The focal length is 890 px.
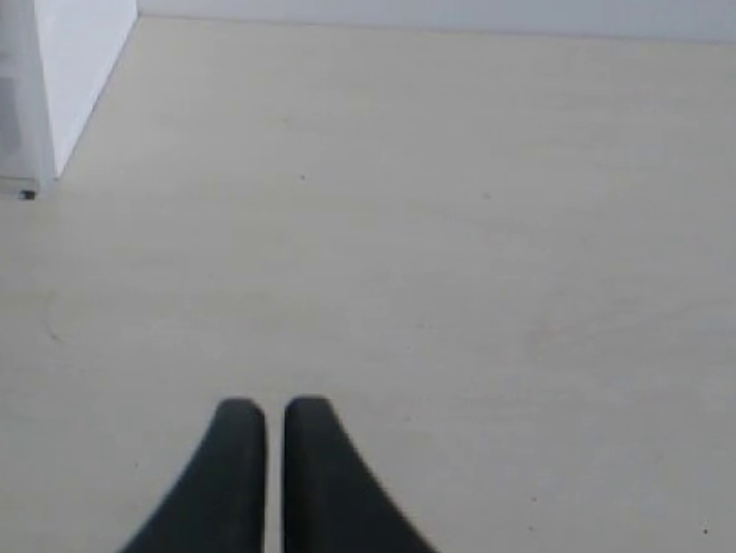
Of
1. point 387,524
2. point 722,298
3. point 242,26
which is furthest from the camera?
point 242,26

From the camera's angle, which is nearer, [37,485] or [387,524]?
[387,524]

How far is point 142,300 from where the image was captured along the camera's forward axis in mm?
404

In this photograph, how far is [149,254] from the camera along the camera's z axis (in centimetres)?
43.1

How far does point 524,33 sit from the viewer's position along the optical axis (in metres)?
0.674

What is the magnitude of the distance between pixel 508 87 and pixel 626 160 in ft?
0.347

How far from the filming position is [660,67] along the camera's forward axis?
0.648 metres

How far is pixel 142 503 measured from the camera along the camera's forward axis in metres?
0.319

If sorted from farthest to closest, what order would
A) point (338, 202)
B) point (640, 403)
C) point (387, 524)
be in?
1. point (338, 202)
2. point (640, 403)
3. point (387, 524)

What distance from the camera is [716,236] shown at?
486mm

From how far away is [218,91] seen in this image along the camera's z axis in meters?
0.571

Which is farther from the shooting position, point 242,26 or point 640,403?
point 242,26

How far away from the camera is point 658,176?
1.738 ft

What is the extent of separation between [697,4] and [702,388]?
373 mm

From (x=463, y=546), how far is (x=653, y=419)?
0.345ft

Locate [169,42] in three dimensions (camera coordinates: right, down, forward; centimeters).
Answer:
(-14.2, -16.8, 62.5)

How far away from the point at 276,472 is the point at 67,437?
0.855 feet

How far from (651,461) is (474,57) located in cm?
36.5

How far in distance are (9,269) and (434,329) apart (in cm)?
20.1

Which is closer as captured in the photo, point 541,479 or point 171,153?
point 541,479

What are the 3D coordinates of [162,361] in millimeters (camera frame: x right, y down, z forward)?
(-87, 36, 375)

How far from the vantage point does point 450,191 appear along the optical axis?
0.500 m

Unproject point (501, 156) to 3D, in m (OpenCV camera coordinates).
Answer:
(0.078, -0.071, 0.532)
